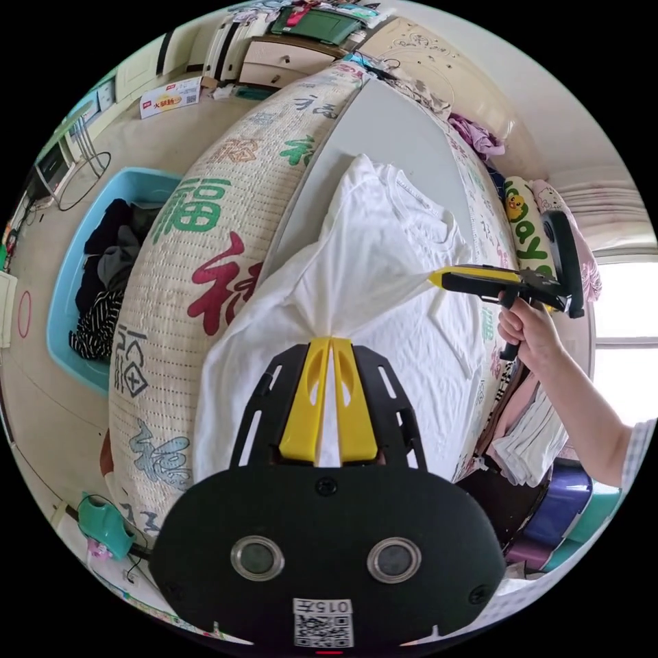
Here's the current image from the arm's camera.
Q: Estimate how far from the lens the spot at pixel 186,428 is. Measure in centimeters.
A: Approximately 14.8 centimeters
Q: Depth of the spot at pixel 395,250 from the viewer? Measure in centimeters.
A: Approximately 25.5 centimeters
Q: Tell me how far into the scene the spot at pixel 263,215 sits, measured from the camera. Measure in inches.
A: Approximately 7.7 inches
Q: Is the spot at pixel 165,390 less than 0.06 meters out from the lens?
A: Nope
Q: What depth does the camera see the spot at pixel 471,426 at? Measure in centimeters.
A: Approximately 40.3 centimeters
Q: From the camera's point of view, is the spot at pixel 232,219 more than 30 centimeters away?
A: Nope
